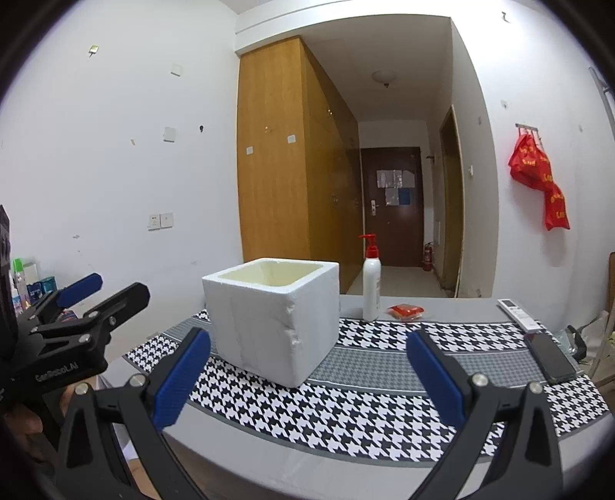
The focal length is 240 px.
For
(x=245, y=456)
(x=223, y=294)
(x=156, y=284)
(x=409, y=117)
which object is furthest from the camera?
(x=409, y=117)

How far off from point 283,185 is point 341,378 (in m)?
1.502

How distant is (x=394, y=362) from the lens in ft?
1.198

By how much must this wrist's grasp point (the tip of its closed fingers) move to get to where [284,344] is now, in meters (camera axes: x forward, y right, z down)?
(0.176, -0.033, 0.076)

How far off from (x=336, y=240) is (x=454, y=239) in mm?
1517

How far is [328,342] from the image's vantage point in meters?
0.404

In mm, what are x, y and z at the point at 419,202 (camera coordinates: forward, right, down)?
(3531, 1853, -993)

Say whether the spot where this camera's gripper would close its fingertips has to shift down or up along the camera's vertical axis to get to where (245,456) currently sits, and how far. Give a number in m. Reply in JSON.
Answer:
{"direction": "down", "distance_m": 0.189}

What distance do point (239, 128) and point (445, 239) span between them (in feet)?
8.446

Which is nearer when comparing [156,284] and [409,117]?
[156,284]

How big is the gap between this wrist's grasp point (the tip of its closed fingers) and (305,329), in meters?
0.206

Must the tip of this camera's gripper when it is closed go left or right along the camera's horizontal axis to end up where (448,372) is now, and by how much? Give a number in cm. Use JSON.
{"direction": "right", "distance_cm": 5.2}

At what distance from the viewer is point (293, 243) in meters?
1.700

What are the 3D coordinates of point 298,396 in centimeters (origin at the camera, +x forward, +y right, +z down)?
(30.6, -1.5, 19.8)

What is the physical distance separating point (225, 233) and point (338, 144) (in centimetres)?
159.4

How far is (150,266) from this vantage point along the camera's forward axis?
108.3cm

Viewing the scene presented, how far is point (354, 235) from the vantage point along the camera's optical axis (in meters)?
3.186

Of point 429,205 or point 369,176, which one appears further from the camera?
point 369,176

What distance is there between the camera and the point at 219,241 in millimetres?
1612

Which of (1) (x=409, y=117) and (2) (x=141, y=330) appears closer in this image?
(2) (x=141, y=330)

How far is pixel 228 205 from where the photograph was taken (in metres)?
1.681

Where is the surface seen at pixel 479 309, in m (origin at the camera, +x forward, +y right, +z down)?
(0.500, 0.462, 0.128)

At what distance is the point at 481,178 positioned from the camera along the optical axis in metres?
1.276

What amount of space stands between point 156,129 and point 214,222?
0.781 m

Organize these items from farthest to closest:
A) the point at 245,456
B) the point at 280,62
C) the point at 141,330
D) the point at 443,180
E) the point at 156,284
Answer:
1. the point at 443,180
2. the point at 280,62
3. the point at 156,284
4. the point at 141,330
5. the point at 245,456

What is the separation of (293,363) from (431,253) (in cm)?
375.7

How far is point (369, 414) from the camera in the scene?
0.259 m
